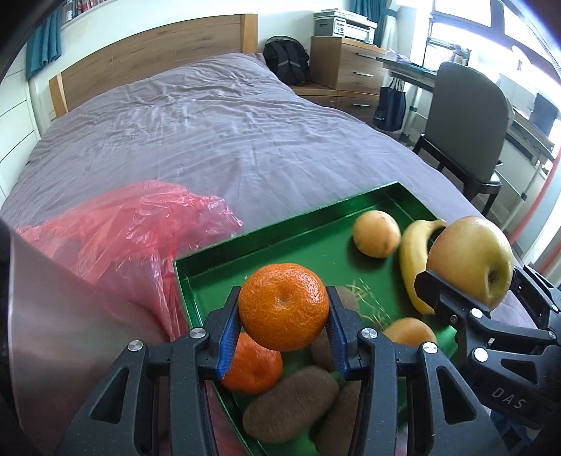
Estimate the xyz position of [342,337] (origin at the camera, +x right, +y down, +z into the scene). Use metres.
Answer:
(0.024, 0.039, 0.076)

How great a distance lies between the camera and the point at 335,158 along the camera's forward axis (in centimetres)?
34.2

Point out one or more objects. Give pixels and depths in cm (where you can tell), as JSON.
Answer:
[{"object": "green tray", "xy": [280, 228], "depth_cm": 21.7}, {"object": "crumpled red plastic bag", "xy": [140, 225], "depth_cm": 16.6}, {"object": "wide bed", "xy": [196, 133], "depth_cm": 40.7}, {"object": "banana", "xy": [413, 260], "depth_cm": 18.5}, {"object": "chair", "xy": [466, 130]}, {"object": "tangerine", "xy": [284, 305], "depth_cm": 9.0}]

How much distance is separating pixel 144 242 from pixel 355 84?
163.8 cm

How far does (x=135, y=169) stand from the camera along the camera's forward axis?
319mm

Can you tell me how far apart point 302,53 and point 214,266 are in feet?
5.313

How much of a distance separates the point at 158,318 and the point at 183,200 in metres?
0.110

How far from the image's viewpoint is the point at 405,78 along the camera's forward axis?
2.788 ft

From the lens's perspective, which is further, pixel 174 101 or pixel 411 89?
pixel 411 89

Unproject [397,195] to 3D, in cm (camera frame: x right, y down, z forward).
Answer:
(16.5, -5.8, 27.1)

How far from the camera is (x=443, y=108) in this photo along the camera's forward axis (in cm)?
60.3

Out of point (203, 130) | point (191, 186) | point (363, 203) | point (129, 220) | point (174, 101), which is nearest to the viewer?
point (129, 220)

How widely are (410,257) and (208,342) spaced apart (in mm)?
197

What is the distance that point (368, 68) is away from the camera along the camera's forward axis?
3.649 feet

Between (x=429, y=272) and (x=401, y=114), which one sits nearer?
(x=429, y=272)

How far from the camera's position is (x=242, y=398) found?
0.128m

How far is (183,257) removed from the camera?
179mm

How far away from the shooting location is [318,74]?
4.128ft
